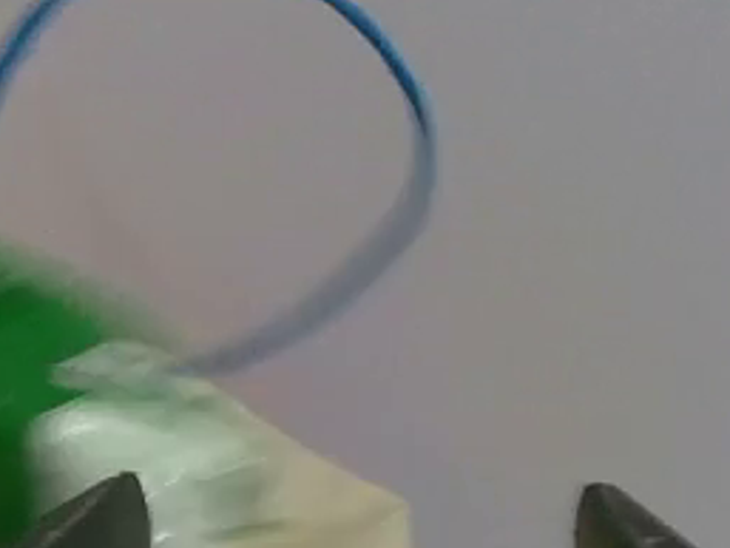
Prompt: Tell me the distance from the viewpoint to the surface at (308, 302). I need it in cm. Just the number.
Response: 33.2

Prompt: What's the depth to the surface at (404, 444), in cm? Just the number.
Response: 33.5

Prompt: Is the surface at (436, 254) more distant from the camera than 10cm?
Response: yes

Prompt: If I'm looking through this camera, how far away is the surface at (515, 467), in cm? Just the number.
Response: 32.6

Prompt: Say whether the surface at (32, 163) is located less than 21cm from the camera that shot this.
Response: no

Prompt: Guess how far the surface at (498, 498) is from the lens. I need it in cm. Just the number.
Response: 33.0

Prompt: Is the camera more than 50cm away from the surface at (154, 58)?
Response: no

